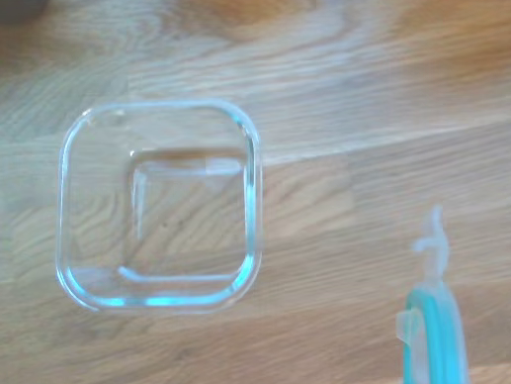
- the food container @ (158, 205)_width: 151 mm
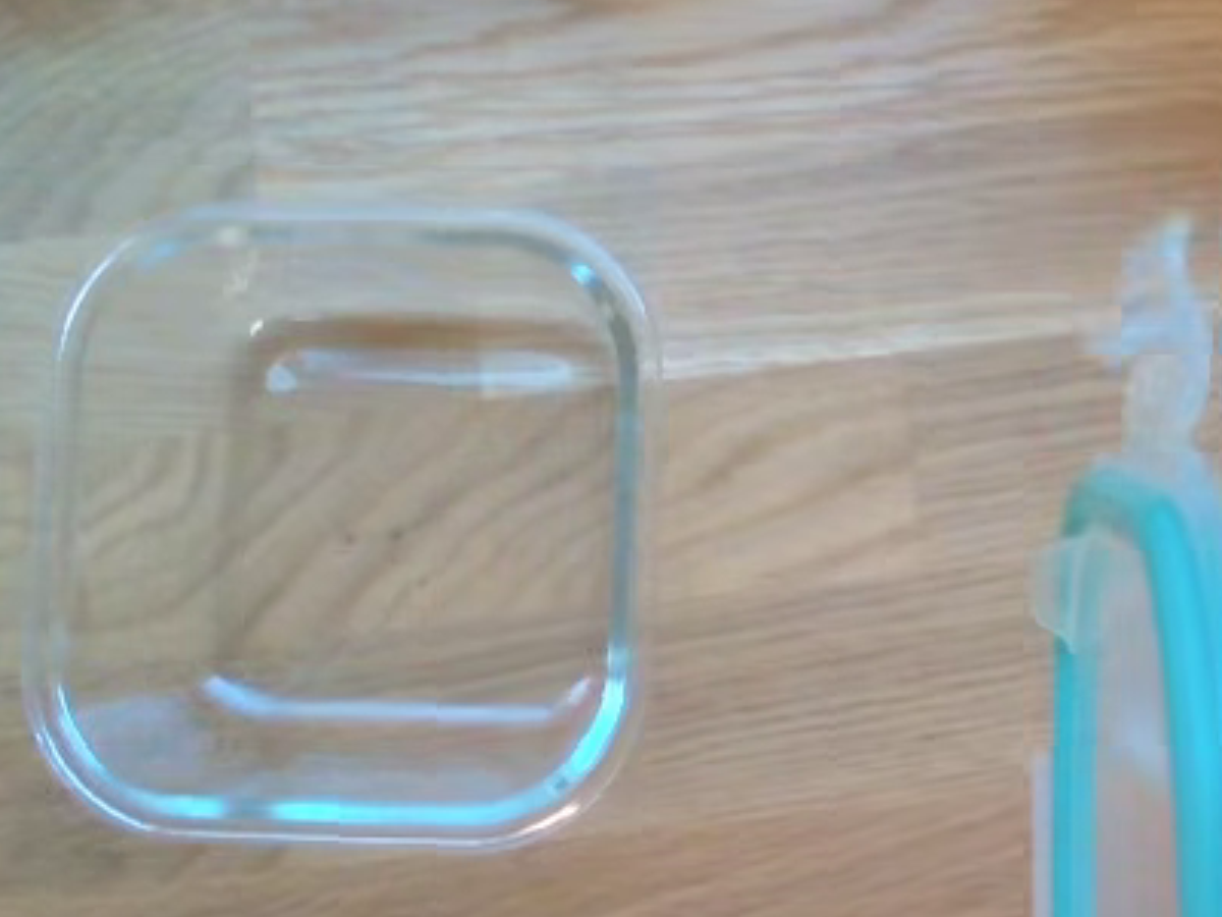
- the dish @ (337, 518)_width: 144 mm
